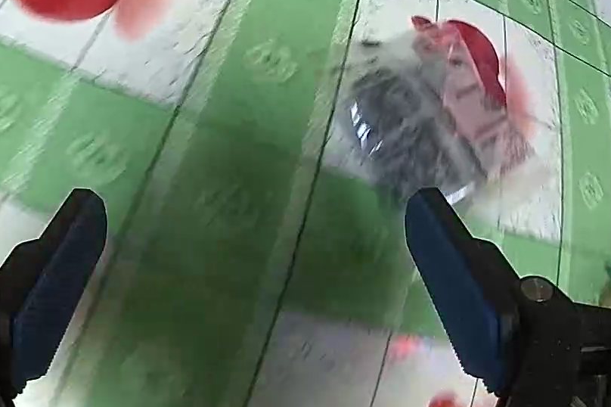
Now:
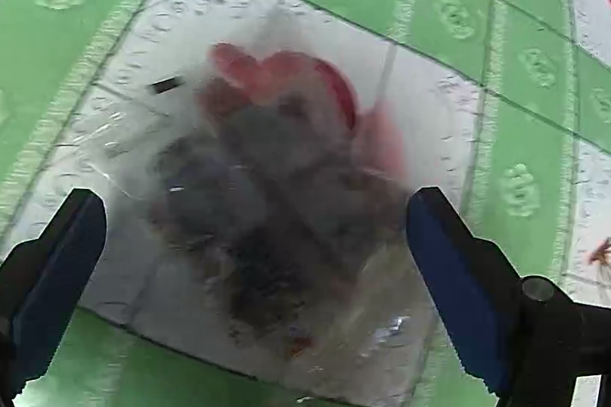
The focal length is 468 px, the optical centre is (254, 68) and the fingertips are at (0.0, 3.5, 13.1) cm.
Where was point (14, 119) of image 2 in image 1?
[304, 68]
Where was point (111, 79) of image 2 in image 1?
[359, 39]
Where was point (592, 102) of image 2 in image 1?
out of view
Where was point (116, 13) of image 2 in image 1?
out of view
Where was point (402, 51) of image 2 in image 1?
[509, 20]
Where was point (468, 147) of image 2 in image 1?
[554, 80]
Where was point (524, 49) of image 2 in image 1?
[570, 20]
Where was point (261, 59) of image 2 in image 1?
[440, 25]
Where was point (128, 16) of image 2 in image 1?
out of view
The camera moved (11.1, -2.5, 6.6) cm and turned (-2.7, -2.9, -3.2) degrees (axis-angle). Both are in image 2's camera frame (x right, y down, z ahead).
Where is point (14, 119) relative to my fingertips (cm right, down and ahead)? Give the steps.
In image 1: (304, 68)
Lens distortion: too large to triangulate
Depth by eye ≈ 13.7 cm
Right of the camera ≈ -7.8 cm
Down from the camera ≈ 1.7 cm
Offset = (right, down, depth) - fingertips = (-7.8, 1.7, 13.7) - (0.0, 3.5, 13.1) = (-7.8, -1.8, 0.6) cm
Would the fingertips close on that exact spot? no
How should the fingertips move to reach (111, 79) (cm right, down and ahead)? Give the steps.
In image 1: (359, 39)
Lens distortion: small
Without the rotation = (359, 39) rotated by (2.7, 2.9, 3.2) degrees = (387, 23)
Disparity in x = 387 - 111 = 276 px
Pixels from centre = 387 - 254 = 133 px
Depth = (focal length × move right - pixels from centre × move ahead) / disparity = (468 × 11.1 - 133 × 6.6) / 276 = (5194.8 - 877.8) / 276 = 4317 / 276 = 15.6 cm
Right of the camera = (x - centre x) × depth / focal length = (111 - 254) × 15.6 / 468 = -4.8 cm
Down from the camera = (y - centre y) × depth / focal length = (79 - 68) × 15.6 / 468 = 0.4 cm
Offset = (right, down, depth) - fingertips = (-4.8, 0.4, 15.6) - (0.0, 3.5, 13.1) = (-4.8, -3.1, 2.5) cm
Would the fingertips close on that exact spot? no
